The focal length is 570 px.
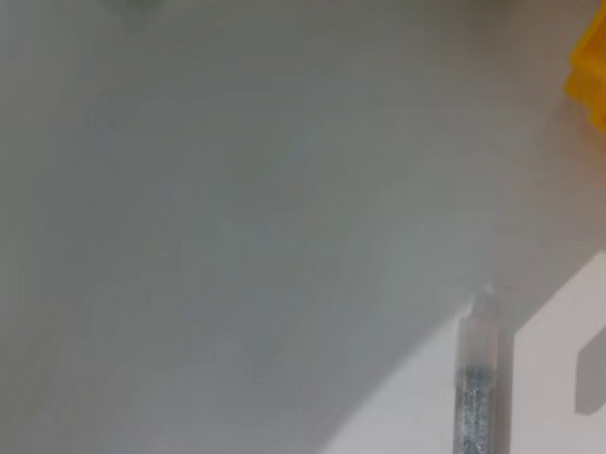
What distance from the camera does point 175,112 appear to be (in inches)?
10.62

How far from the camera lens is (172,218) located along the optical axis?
0.851 feet

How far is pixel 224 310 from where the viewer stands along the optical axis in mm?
245

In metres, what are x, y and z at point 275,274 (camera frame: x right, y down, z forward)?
(-0.015, 0.020, 0.245)

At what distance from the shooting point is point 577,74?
0.671 ft

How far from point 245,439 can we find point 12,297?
0.419ft

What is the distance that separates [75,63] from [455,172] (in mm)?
192

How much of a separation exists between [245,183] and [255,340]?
0.07 m

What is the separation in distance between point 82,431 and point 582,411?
0.656ft

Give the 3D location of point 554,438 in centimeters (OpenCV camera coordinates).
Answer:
(9.0, 7.8, 21.3)

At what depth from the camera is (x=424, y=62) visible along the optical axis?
25.4cm

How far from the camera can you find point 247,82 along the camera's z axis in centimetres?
26.7

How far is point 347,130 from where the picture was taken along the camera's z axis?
0.25 meters

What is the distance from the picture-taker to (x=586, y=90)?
20.7 cm

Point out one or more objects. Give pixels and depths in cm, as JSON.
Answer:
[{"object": "slim grey stick", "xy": [478, 378], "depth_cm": 22.2}]
